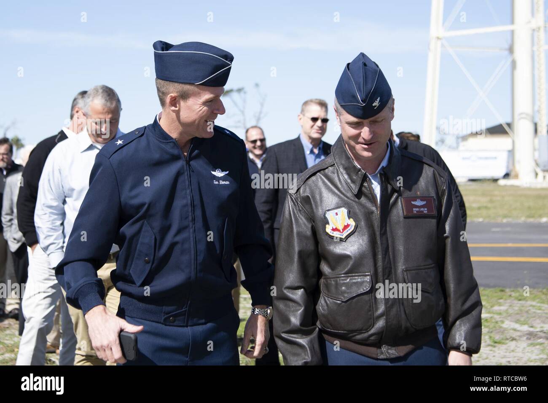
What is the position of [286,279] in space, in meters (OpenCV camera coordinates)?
(0.05, 0.32, 2.88)

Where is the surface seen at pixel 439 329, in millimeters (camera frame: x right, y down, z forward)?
(1113, 859, 4688)

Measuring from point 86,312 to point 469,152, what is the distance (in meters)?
67.4

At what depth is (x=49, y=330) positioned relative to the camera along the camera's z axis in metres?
5.33

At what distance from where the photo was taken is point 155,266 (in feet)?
9.41

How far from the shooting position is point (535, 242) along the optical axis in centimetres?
1502

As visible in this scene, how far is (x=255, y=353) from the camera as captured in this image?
3090 millimetres

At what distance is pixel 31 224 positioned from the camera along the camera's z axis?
231 inches

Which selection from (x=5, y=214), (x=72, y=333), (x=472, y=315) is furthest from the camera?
(x=5, y=214)

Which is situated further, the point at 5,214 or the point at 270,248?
the point at 5,214

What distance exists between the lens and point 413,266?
2.78 m

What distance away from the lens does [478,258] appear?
42.0 ft

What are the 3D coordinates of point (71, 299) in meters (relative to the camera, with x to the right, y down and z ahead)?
(-0.82, 0.40, 2.82)

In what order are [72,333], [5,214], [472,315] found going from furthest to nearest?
[5,214]
[72,333]
[472,315]

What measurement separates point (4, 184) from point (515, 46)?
4256 centimetres

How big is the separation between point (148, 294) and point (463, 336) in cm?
129

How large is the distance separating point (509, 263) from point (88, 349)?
890 cm

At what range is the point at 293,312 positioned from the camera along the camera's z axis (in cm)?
285

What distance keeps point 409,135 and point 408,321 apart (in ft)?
15.1

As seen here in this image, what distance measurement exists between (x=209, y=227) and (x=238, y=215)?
1.02 feet

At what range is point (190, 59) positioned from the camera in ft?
9.64

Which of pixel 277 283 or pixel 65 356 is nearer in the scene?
pixel 277 283

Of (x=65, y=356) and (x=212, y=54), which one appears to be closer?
(x=212, y=54)
